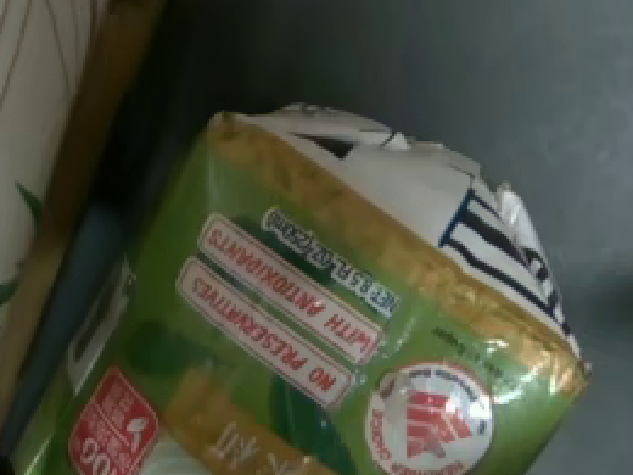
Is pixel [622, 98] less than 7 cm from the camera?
no
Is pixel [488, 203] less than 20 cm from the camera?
yes
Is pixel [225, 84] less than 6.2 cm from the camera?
no
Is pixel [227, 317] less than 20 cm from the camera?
yes
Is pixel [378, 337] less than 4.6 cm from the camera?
no
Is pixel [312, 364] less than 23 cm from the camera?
yes
